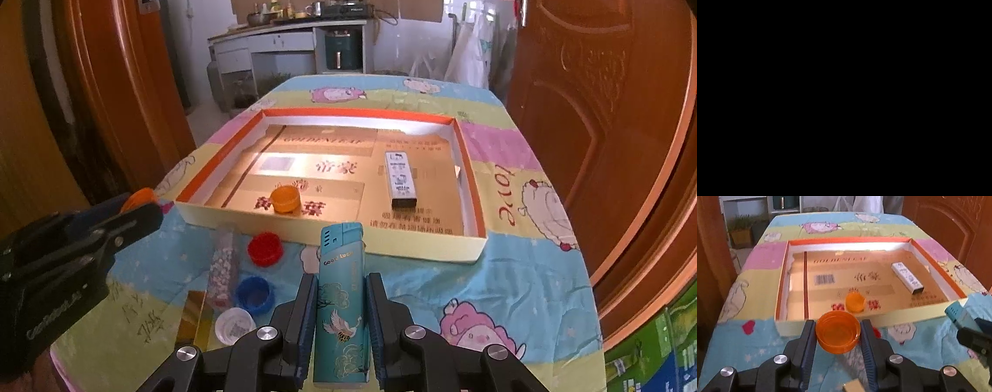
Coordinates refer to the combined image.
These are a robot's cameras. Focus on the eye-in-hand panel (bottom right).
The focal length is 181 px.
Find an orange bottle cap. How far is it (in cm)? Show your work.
Position in the image: (838, 332)
Edges: (837, 310), (837, 354)
Apparent span = 354 − 310 = 44 px
Actual span ≈ 3.0 cm
Depth = focal length × actual span / apparent span = 181 × 3.0 / 44 = 12.3 cm
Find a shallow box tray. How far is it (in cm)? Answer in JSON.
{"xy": [899, 317], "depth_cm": 23.4}
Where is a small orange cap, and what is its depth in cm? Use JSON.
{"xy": [855, 303], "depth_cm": 26.4}
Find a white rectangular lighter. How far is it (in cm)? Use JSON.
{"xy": [907, 277], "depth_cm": 31.4}
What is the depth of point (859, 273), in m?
0.336
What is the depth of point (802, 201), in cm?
172.6
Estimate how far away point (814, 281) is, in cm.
31.3
